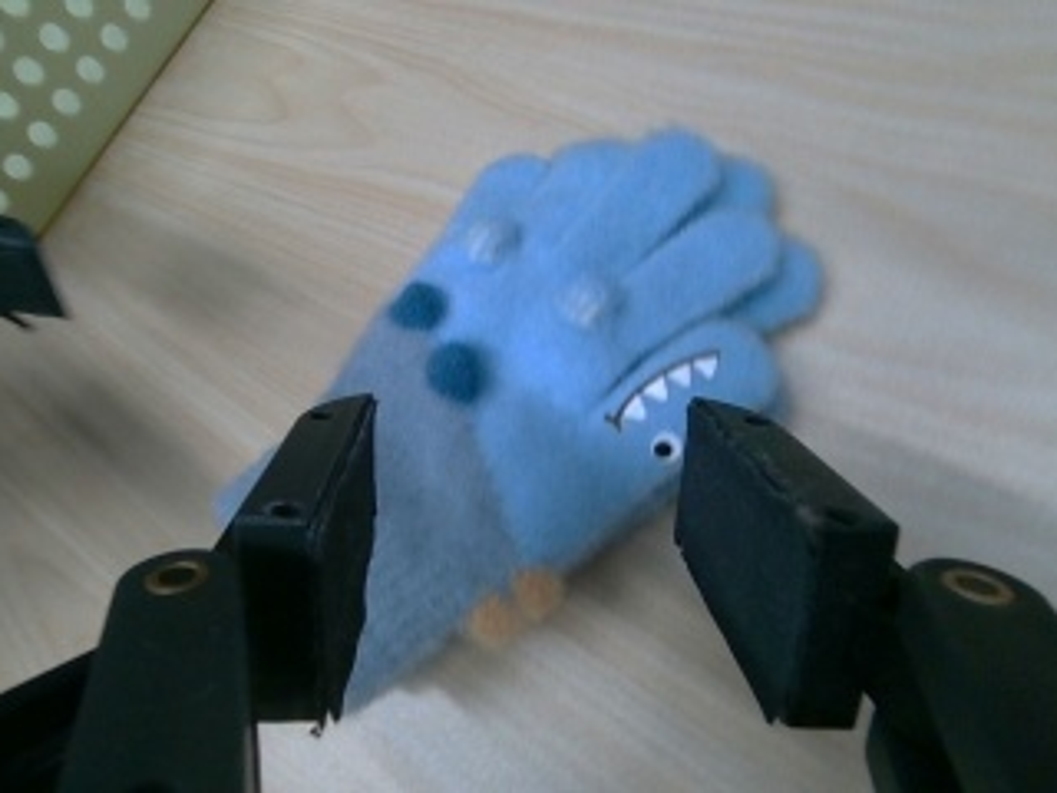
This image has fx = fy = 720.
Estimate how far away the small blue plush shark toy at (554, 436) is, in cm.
15.3
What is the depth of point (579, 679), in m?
0.141
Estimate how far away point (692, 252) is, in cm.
15.0
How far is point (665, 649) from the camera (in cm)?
13.7
